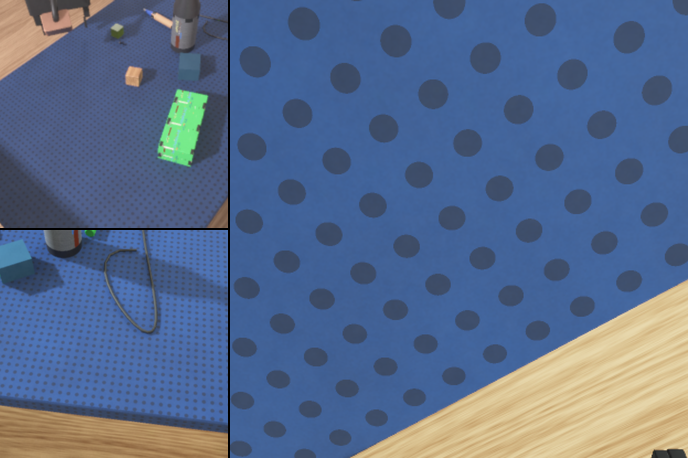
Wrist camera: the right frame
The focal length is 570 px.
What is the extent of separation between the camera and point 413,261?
11.0cm

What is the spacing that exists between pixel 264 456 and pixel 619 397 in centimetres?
89.4

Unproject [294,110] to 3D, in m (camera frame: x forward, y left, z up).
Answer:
(0.096, 0.028, 0.020)

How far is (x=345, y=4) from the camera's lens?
89 millimetres

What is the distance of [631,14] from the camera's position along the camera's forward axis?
0.297 ft

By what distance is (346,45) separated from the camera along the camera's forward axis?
91mm

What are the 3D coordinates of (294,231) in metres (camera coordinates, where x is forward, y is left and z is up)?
(0.106, 0.031, 0.000)

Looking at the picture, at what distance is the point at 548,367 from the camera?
91.2 cm

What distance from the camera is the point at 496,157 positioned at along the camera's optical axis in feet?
0.330

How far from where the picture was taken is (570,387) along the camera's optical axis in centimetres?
93.0

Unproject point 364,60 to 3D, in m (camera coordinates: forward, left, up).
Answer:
(0.092, 0.015, 0.027)

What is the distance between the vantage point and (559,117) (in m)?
0.098

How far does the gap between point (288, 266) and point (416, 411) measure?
4.4cm

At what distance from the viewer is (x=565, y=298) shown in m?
0.114
